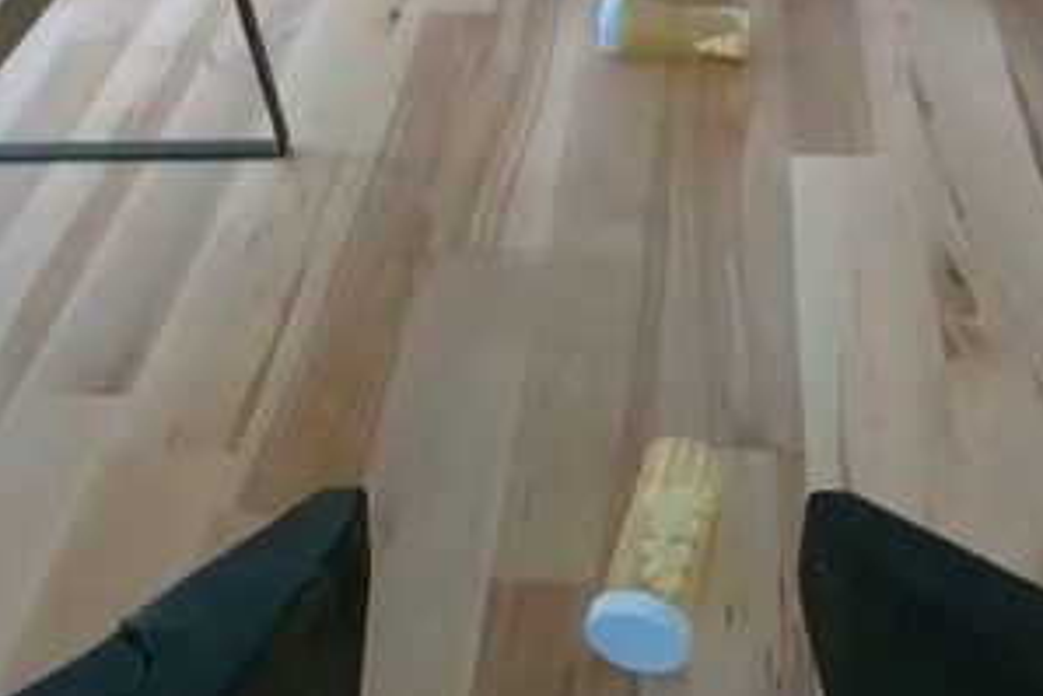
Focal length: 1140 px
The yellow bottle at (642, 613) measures 2.3 centimetres across.
